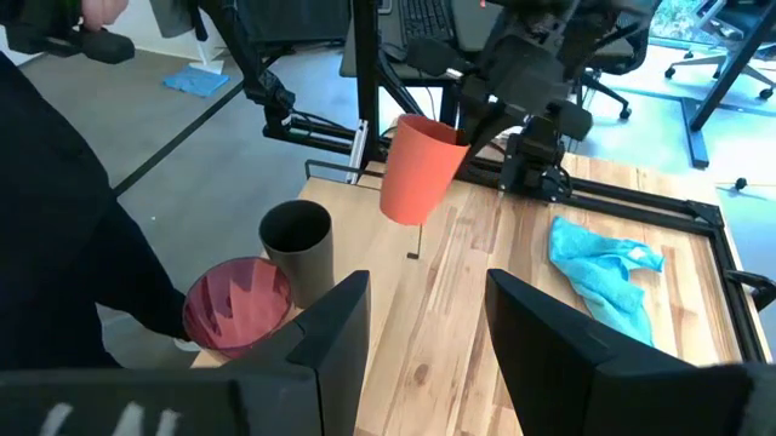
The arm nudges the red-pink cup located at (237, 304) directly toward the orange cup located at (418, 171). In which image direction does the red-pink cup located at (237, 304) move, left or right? right
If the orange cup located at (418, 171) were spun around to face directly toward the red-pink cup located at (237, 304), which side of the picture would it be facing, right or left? left
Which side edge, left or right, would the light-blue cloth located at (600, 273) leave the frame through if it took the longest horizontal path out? left
